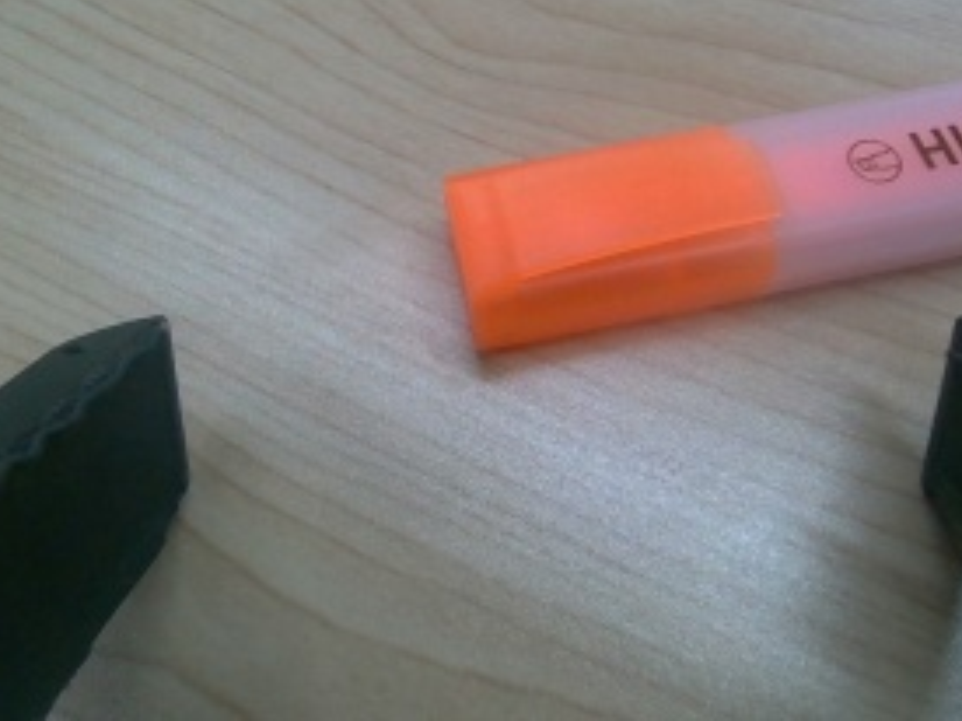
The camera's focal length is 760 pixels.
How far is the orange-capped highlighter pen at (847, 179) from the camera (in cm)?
10.4
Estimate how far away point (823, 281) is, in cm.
10.4
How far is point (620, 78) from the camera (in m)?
0.125
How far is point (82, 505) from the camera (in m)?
0.066
